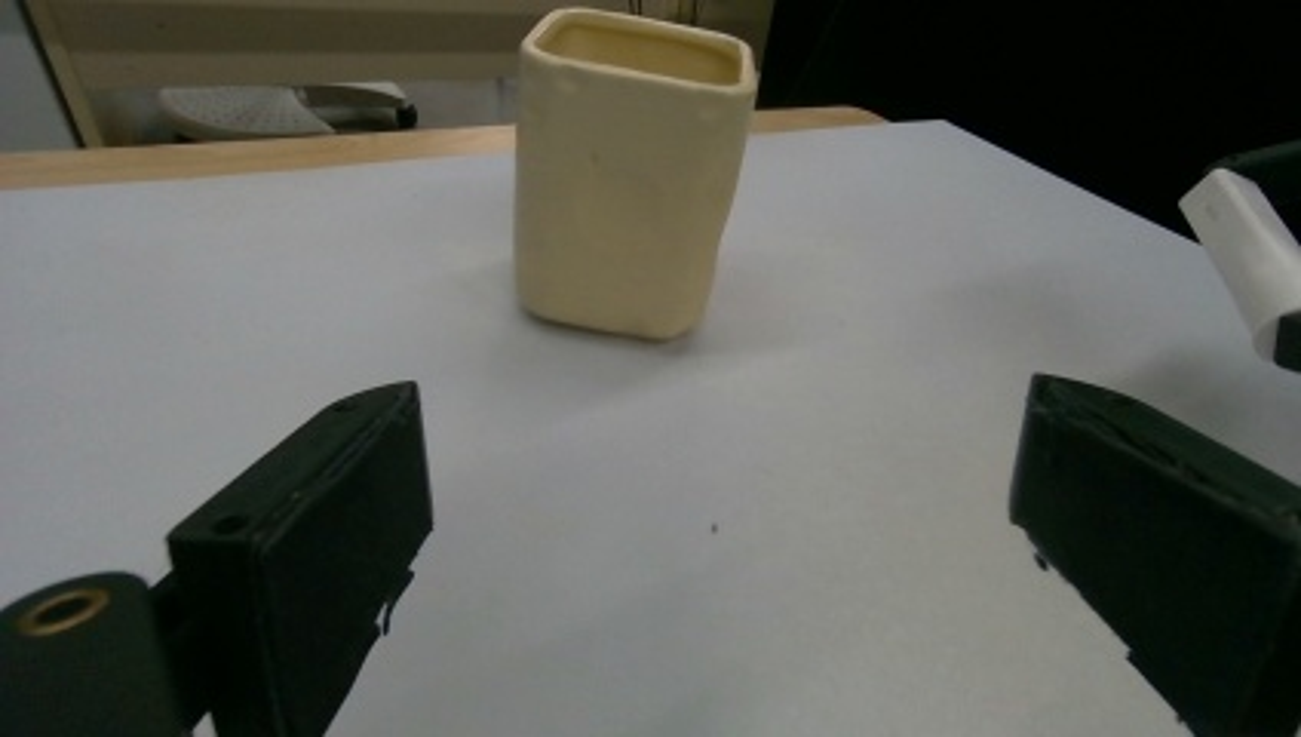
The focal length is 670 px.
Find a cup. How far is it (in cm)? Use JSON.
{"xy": [639, 84], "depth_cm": 21.6}
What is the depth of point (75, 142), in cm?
111.0
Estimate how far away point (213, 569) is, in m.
0.058
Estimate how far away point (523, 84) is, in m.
0.227
